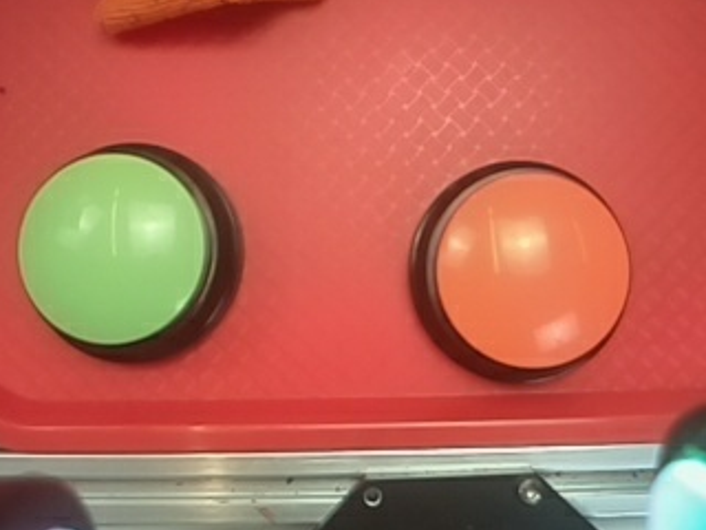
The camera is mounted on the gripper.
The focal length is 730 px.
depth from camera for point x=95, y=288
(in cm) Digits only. 26.7
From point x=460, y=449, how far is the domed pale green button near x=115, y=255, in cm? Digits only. 14.8
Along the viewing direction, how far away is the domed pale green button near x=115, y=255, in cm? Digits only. 26.7
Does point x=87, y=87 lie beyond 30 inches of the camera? no
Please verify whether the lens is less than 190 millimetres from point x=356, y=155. no
